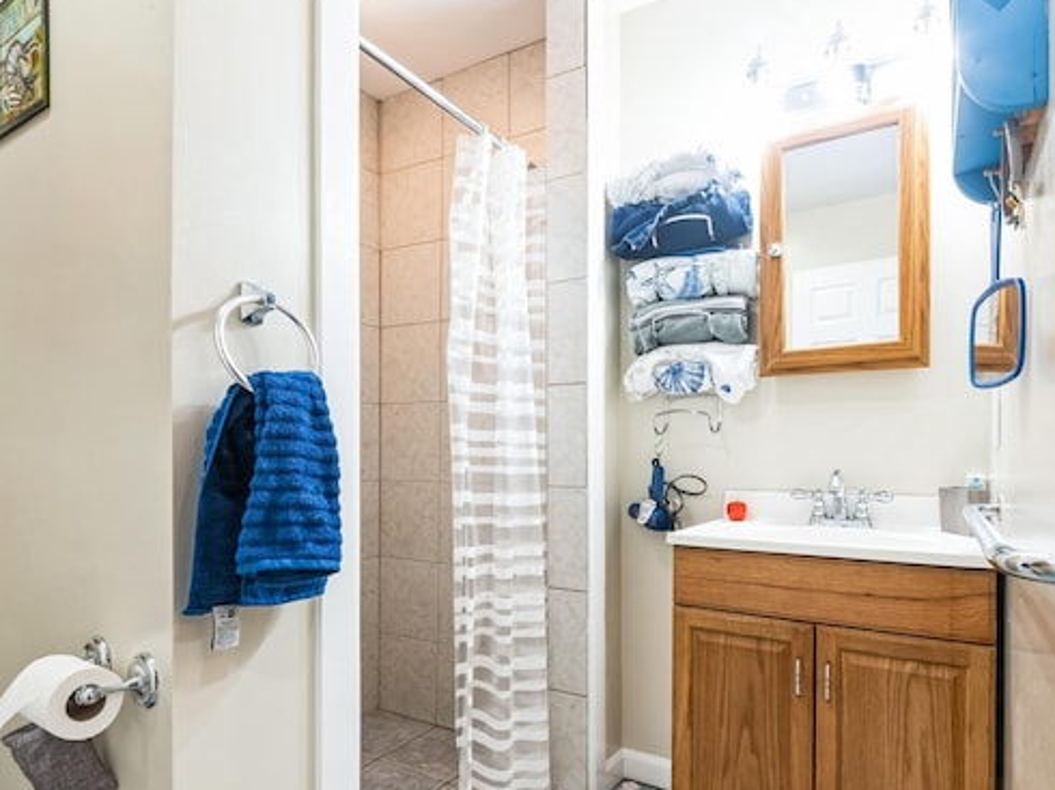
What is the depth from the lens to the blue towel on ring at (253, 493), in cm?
79.7
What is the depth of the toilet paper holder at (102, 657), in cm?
79.6
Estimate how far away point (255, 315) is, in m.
0.854
